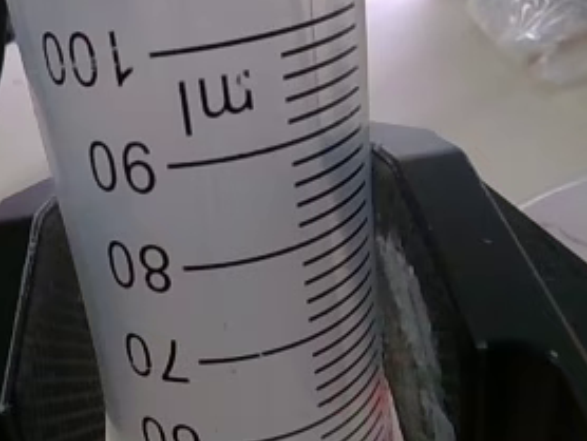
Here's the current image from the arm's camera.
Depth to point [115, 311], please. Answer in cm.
It's about 7.9 centimeters away.

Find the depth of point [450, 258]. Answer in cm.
Somewhere near 7.0 centimeters.

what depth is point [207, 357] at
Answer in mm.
Approximately 79 millimeters.

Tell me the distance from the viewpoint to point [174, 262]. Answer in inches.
Looks like 2.9 inches.

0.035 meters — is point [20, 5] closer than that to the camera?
No.

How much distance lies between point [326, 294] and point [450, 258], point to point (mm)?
Around 15 millimeters, point to point.

